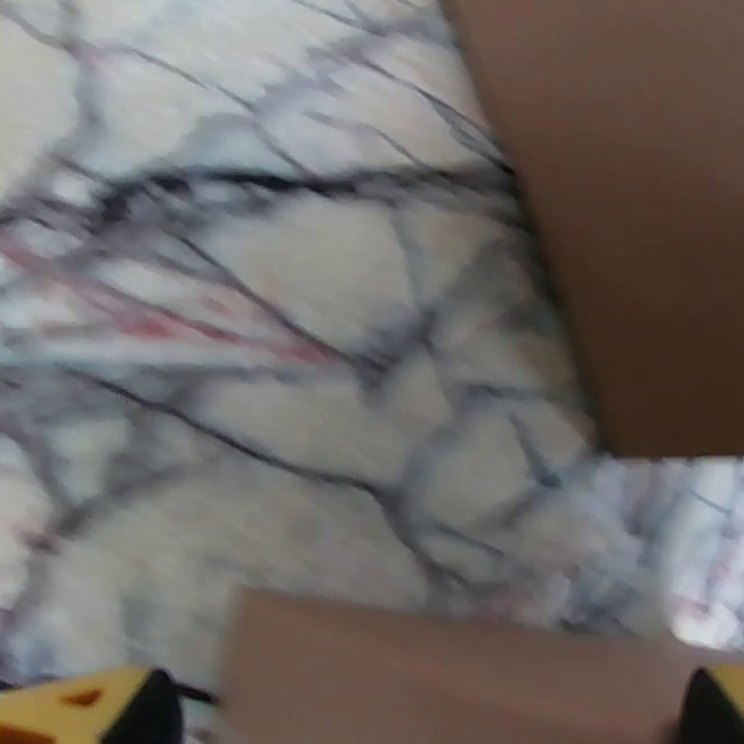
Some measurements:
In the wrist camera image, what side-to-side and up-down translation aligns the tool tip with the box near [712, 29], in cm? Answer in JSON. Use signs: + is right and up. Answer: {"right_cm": 9.9, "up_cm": 7.0}
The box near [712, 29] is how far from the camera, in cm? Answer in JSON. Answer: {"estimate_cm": 20.9}
